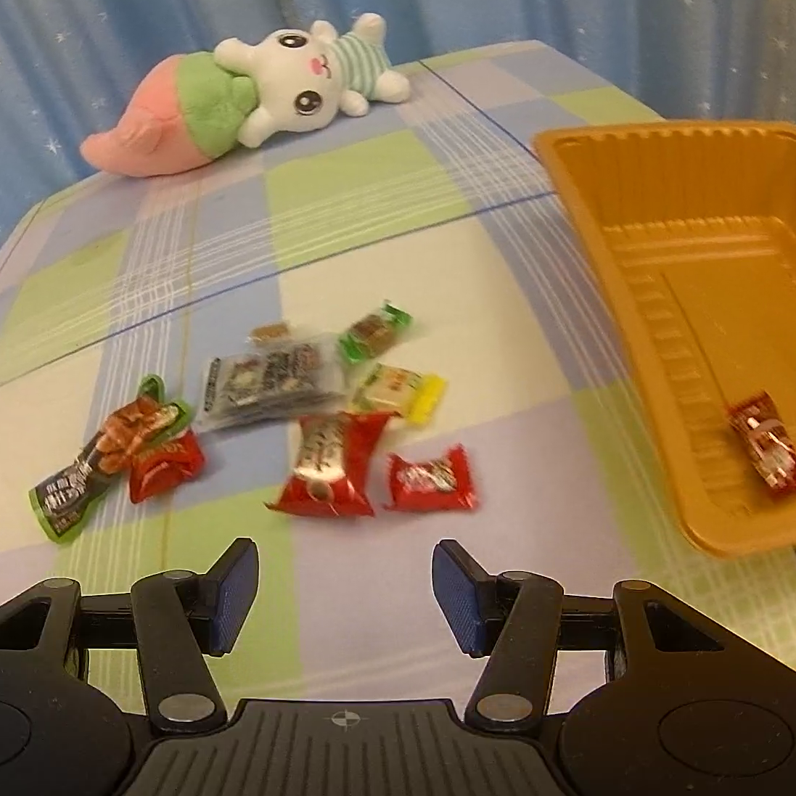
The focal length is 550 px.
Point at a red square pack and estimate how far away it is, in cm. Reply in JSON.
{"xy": [430, 479], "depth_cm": 23.1}
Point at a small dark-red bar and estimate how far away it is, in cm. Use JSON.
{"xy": [771, 446], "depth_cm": 18.2}
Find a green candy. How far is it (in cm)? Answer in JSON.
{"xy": [372, 334], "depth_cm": 29.6}
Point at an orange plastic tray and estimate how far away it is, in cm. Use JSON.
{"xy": [586, 210], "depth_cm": 23.2}
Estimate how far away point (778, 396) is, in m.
0.209
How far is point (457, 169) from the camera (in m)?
0.398
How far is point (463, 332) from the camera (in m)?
0.295
